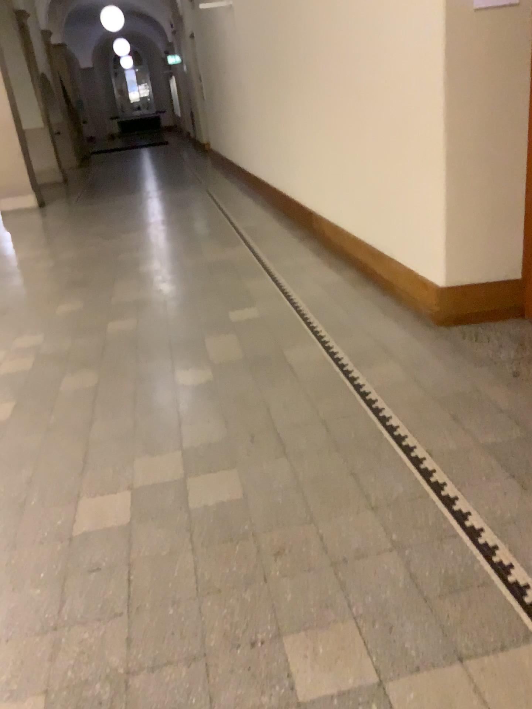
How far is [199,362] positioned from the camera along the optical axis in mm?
3227

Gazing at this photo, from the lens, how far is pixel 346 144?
4289 mm

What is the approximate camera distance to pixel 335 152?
4555 mm

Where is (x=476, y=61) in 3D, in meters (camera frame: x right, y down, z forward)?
(1.00, -1.36, 2.81)

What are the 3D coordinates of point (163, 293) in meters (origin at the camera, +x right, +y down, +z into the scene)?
(-0.76, -0.40, 4.45)

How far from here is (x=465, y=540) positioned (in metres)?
1.80

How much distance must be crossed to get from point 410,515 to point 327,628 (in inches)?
20.4

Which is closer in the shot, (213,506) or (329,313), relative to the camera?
(213,506)

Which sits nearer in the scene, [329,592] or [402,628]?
[402,628]

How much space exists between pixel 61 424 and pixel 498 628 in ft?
6.64

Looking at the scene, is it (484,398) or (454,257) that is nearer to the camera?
(484,398)

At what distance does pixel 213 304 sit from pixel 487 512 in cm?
259

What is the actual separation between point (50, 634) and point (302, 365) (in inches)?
69.2

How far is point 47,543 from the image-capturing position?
2.00 meters

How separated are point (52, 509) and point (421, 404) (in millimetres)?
1542

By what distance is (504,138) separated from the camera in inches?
116

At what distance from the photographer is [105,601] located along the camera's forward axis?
1.73 m

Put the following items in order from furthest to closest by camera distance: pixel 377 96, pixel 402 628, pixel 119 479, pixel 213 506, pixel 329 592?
1. pixel 377 96
2. pixel 119 479
3. pixel 213 506
4. pixel 329 592
5. pixel 402 628

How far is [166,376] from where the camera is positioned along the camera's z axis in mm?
3113

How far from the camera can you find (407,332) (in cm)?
330

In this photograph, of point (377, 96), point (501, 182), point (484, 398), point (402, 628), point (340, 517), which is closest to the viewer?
point (402, 628)

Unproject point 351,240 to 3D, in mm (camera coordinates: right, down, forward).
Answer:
(670, -813, 4555)

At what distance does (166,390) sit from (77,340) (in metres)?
1.09
